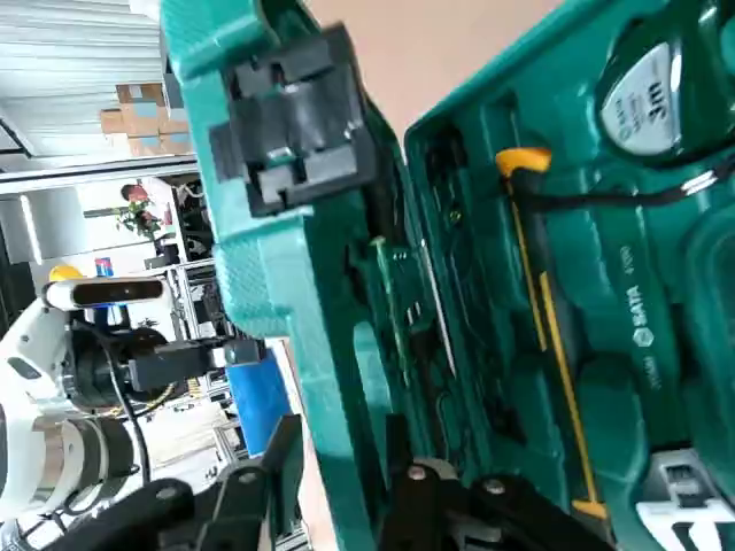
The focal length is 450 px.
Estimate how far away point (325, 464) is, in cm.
12.9
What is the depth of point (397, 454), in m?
0.120
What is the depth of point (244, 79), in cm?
12.1
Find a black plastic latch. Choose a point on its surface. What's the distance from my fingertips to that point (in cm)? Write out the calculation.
Where the fingertips would meet: pixel (344, 433), depth ≈ 15.6 cm
Black plastic latch: pixel (296, 138), depth ≈ 11.9 cm
Ahead = object depth - fingertip depth = 11.9 - 15.6 = -3.7 cm
Right of the fingertips ≈ -1.1 cm
Down from the fingertips ≈ -9.2 cm
Distance = √(ahead² + right² + down²) = √((-3.7)² + (-1.1)² + (-9.2)²) = 10.0 cm
